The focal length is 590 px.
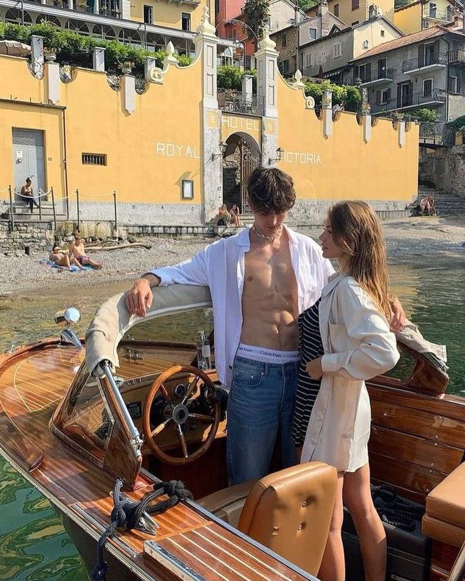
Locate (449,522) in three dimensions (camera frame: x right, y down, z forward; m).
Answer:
(0.88, 0.95, 2.39)

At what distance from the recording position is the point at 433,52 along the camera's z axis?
46688mm

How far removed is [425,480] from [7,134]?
2200cm

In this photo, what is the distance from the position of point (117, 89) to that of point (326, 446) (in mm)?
24449

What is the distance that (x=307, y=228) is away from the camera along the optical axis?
29844 mm

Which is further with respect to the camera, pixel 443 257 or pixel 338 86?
pixel 338 86

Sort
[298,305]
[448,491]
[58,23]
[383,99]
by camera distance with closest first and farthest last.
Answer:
1. [448,491]
2. [298,305]
3. [58,23]
4. [383,99]

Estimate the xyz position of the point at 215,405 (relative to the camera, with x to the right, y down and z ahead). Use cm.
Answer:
(-10, 68, 348)

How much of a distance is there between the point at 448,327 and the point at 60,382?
850cm

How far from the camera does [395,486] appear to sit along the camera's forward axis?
3352 millimetres

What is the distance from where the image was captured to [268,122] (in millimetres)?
29156

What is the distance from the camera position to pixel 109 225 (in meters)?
22.9

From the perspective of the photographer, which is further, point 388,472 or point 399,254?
point 399,254

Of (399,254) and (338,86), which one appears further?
(338,86)

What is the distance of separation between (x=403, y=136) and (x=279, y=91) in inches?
406

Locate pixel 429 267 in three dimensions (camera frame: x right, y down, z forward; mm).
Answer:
(7181, -841, 21453)

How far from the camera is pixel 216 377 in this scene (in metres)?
4.28

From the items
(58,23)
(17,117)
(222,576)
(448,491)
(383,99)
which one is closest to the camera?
(222,576)

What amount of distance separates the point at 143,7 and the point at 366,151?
76.0 feet

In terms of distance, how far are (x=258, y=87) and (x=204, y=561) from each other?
29703 mm

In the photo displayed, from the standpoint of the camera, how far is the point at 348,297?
244 cm

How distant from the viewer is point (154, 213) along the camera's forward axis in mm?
25750

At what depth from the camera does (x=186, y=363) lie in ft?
15.7
